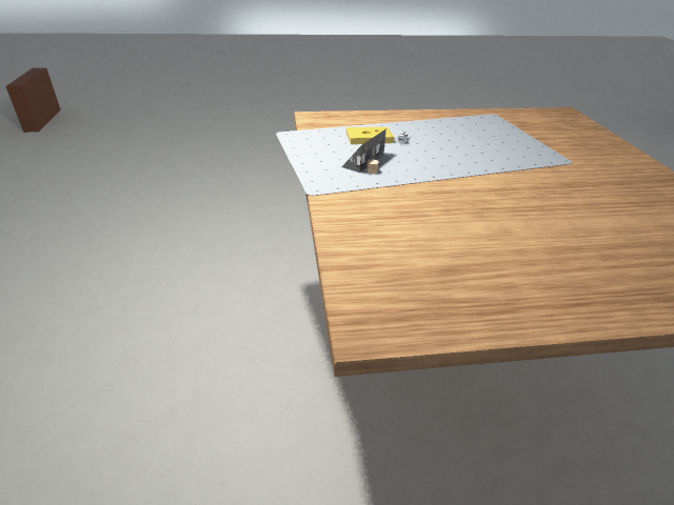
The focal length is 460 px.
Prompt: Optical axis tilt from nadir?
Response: Approx. 54°.

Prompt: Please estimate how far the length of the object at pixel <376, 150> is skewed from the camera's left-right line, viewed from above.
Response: Approx. 58°.

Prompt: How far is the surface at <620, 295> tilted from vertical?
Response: Approx. 90°.

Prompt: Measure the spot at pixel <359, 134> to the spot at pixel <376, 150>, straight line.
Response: Approx. 12 cm.

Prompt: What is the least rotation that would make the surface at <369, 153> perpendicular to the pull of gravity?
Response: Approx. 90°.

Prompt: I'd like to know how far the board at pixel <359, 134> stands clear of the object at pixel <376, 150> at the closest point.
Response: Approx. 3 cm.

